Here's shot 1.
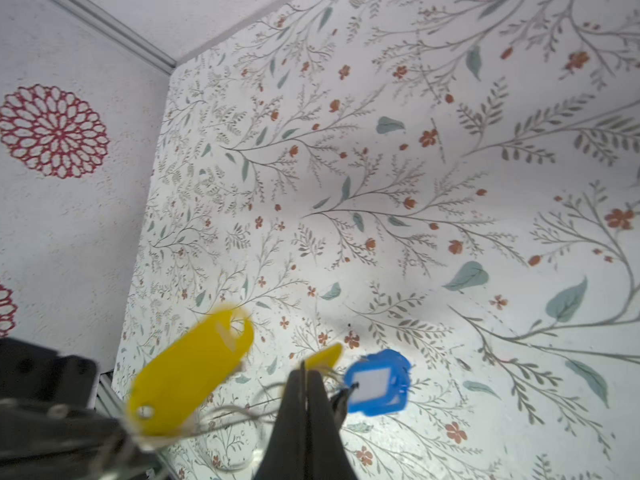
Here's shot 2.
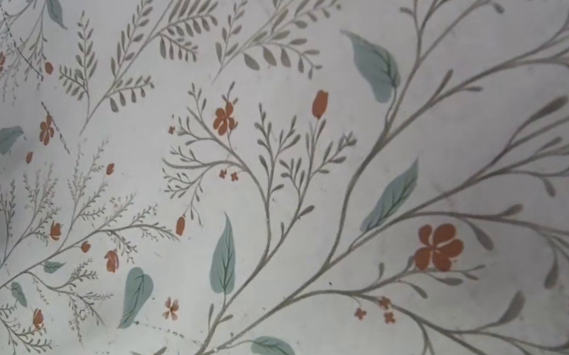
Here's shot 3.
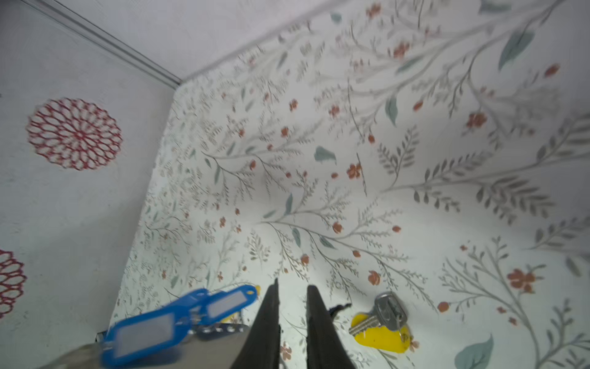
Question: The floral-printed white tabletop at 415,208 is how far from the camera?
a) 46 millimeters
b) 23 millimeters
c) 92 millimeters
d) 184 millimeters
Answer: d) 184 millimeters

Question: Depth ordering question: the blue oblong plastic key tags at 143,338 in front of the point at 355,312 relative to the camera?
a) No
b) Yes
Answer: b) Yes

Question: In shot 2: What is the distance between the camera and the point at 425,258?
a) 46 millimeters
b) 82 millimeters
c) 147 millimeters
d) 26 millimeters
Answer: c) 147 millimeters

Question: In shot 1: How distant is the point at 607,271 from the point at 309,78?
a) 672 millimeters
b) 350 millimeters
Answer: b) 350 millimeters

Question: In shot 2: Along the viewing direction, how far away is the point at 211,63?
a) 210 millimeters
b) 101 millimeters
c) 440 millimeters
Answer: a) 210 millimeters

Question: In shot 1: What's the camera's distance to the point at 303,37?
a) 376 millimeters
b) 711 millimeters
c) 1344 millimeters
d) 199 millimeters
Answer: a) 376 millimeters

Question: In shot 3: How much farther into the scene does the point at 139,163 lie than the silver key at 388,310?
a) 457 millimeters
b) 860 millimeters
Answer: a) 457 millimeters

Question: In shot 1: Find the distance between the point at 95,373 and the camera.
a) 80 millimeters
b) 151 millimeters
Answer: b) 151 millimeters

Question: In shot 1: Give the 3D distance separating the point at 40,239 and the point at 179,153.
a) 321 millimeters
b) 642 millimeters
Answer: a) 321 millimeters

